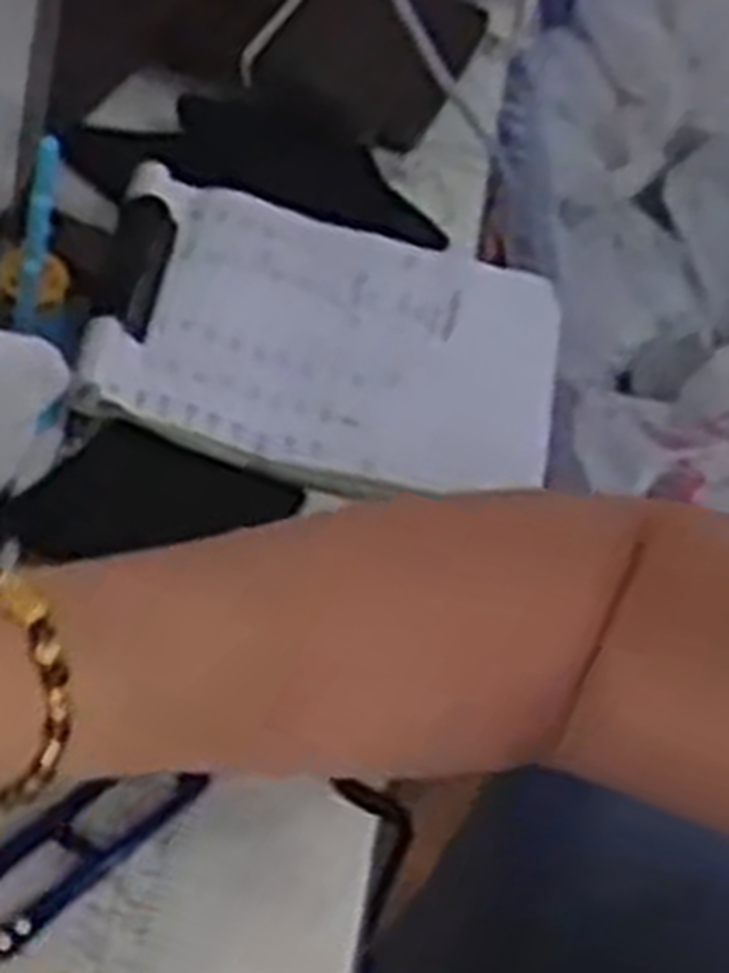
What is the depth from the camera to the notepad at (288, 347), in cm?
55.0
